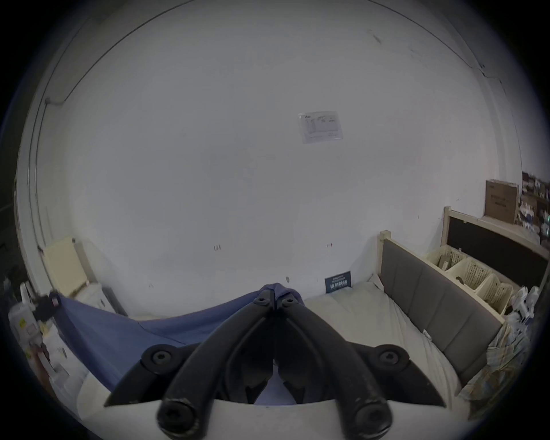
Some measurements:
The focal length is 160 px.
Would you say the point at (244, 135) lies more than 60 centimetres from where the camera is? Yep
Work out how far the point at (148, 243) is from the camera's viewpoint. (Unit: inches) 32.2 inches
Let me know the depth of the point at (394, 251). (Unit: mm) 686 millimetres
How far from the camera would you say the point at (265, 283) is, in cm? 90.2 centimetres
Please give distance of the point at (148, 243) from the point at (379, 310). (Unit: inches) 54.8 inches
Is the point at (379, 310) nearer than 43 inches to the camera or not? Yep
